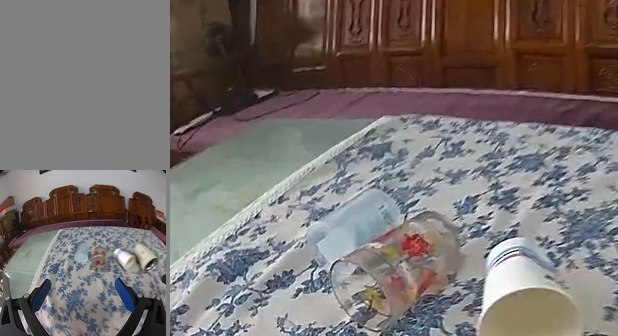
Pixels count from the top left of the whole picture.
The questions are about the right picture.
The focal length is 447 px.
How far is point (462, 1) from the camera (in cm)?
132.2
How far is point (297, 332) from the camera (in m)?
0.357
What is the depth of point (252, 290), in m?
0.407
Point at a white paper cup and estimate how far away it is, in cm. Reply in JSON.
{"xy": [524, 317], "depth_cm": 28.5}
